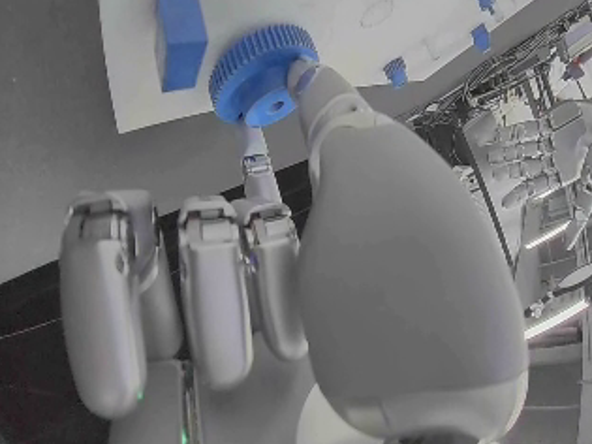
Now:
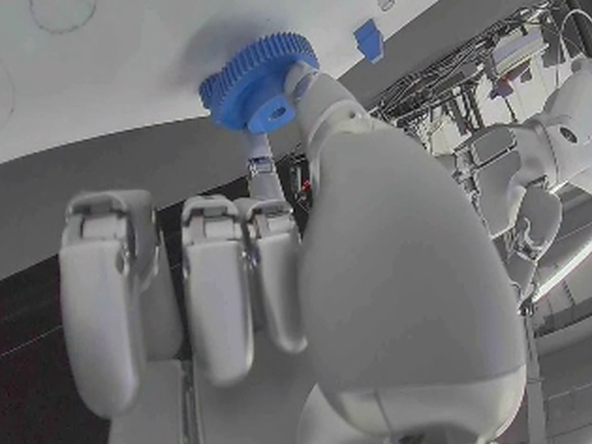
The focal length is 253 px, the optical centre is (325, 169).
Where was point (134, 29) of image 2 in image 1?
[388, 27]
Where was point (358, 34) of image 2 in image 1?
[474, 33]
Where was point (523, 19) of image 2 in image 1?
[589, 8]
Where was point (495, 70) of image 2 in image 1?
[567, 53]
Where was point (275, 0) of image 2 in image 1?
[445, 17]
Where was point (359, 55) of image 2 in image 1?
[468, 45]
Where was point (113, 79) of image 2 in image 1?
[358, 53]
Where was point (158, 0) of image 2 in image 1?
[405, 15]
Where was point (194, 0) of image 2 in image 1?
[416, 17]
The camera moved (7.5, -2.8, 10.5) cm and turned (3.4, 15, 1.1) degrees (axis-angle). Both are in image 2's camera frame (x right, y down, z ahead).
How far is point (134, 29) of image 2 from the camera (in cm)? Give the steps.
Same point in image 1: (388, 27)
Lens distortion: too large to triangulate
Depth ~ 7.9 cm
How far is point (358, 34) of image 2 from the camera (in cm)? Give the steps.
Same point in image 1: (474, 33)
Lens distortion: too large to triangulate
Depth ~ 19.2 cm
